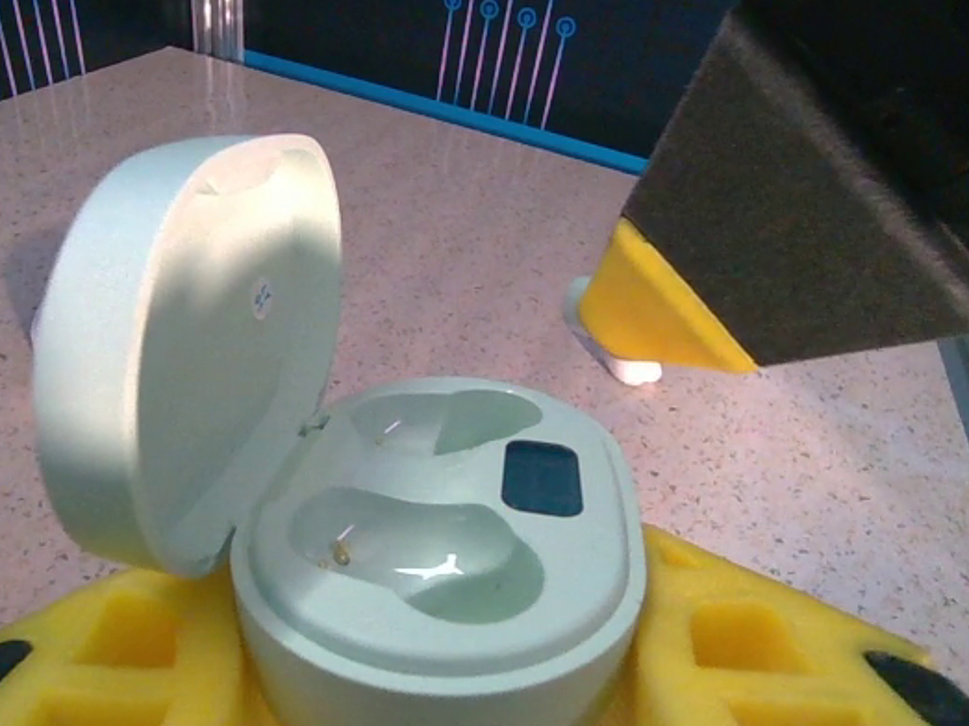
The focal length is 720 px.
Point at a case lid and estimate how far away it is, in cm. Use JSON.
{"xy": [191, 312], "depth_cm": 7.6}
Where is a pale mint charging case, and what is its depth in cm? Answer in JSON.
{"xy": [438, 558], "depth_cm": 6.7}
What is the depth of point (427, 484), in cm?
7.5
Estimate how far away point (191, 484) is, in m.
0.071
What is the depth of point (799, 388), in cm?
39.7
